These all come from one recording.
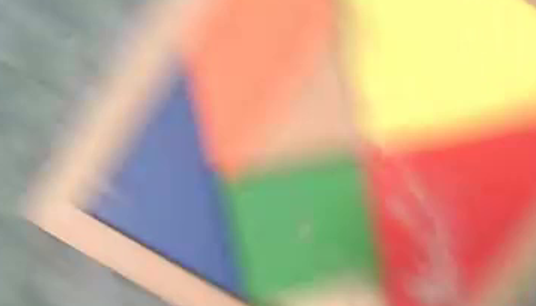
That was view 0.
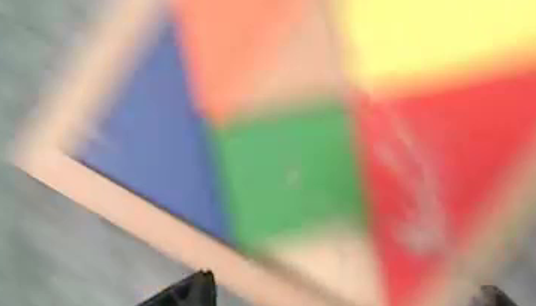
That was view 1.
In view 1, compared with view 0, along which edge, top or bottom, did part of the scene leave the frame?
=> top
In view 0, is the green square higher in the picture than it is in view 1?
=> no
